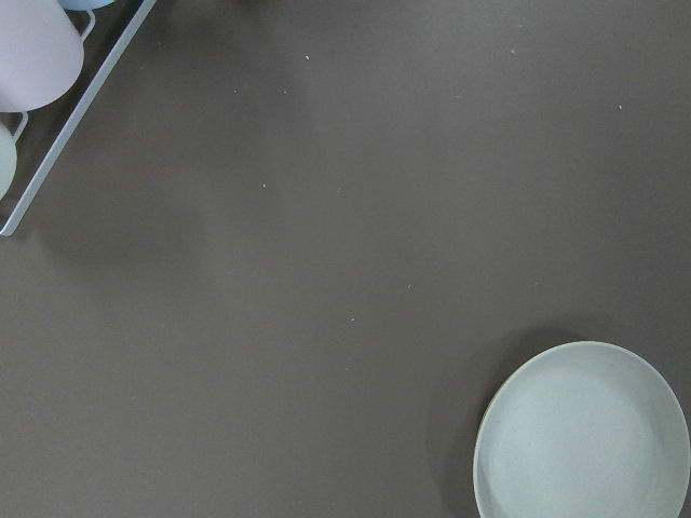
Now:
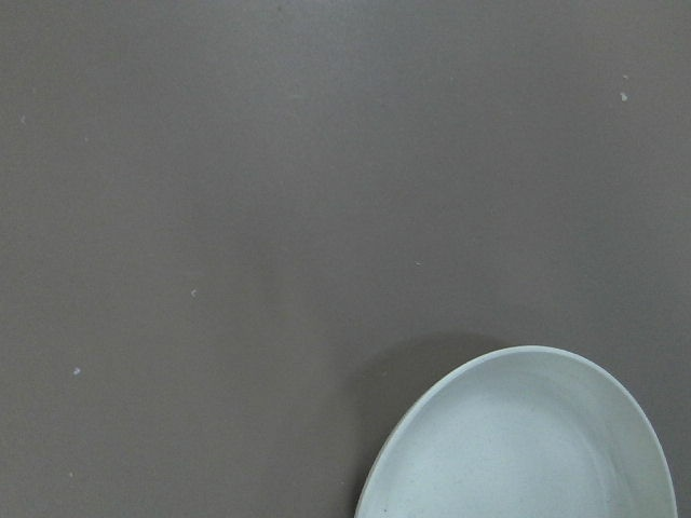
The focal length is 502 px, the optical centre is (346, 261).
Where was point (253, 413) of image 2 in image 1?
[431, 354]
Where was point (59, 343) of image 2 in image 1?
[345, 304]
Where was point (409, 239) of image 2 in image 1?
[531, 267]
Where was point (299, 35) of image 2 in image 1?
[478, 142]
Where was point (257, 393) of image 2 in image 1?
[435, 344]
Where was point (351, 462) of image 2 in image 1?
[481, 391]
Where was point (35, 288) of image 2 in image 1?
[336, 276]
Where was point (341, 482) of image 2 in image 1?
[475, 401]
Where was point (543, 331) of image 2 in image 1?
[614, 335]
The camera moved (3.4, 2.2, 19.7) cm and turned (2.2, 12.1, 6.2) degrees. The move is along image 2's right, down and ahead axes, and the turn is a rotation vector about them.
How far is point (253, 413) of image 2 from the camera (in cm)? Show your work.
Same point in image 1: (431, 354)
Lens distortion: small
Corrected for the turn = (431, 354) rotated by (-2.2, -12.1, -6.2) degrees = (335, 369)
Parallax in x = 335 - 253 = 82 px
Pixels from centre = 335 - 346 = -11 px
Depth = (focal length * move right - pixels from centre * move ahead) / parallax = (502 * 3.4 - (-11) * 19.7) / 82 = (1706.8 - (-216.7)) / 82 = 1923.5 / 82 = 23.5 cm
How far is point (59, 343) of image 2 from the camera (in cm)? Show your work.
Same point in image 1: (345, 304)
Lens distortion: small
Corrected for the turn = (345, 304) rotated by (-2.2, -12.1, -6.2) degrees = (243, 330)
Parallax in x = 243 - 59 = 184 px
Pixels from centre = 243 - 346 = -103 px
Depth = (focal length * move right - pixels from centre * move ahead) / parallax = (502 * 3.4 - (-103) * 19.7) / 184 = (1706.8 - (-2029.1)) / 184 = 3735.9 / 184 = 20.3 cm
